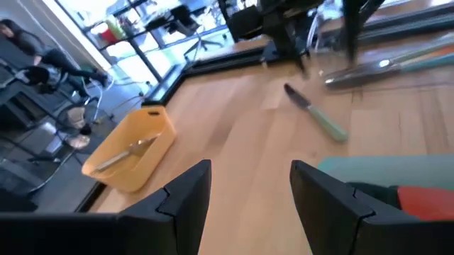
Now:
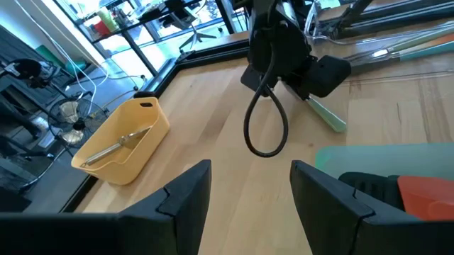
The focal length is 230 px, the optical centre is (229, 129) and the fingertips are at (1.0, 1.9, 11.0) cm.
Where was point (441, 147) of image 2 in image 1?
[441, 159]
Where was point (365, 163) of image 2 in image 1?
[367, 173]
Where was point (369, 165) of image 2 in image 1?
[370, 175]
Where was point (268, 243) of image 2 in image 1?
[273, 247]
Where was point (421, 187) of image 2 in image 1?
[421, 197]
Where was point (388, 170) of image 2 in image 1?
[389, 180]
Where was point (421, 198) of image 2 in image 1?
[420, 208]
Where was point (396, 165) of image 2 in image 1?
[397, 175]
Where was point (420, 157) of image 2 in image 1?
[419, 168]
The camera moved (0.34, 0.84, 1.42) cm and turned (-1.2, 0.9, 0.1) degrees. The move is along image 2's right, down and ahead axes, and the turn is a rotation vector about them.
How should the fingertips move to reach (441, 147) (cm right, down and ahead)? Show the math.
Same point in image 1: (441, 159)
Lens distortion: small
With the camera's turn undone = (441, 159) rotated by (1.2, -0.9, -0.1) degrees = (434, 153)
Disparity in x = 434 − 441 = -7 px, too small to triangulate
Estimated depth ≈ 25.3 cm
Right of the camera ≈ 23.7 cm
Down from the camera ≈ 2.0 cm
From the fingertips = (right, down, depth) − fingertips = (23.7, 2.0, 25.3) − (1.0, 1.9, 11.0) = (22.7, 0.1, 14.3) cm
Would closing now pinch that exact spot? no
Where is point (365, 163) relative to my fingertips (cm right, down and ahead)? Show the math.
Same point in image 1: (367, 173)
Lens distortion: small
With the camera's turn undone = (367, 173) rotated by (1.2, -0.9, -0.1) degrees = (362, 167)
Disparity in y = 167 − 163 = 4 px, too small to triangulate
Estimated depth ≈ 28.2 cm
Right of the camera ≈ 16.9 cm
Down from the camera ≈ 4.2 cm
From the fingertips = (right, down, depth) − fingertips = (16.9, 4.2, 28.2) − (1.0, 1.9, 11.0) = (15.9, 2.3, 17.2) cm
Would closing now pinch that exact spot? no
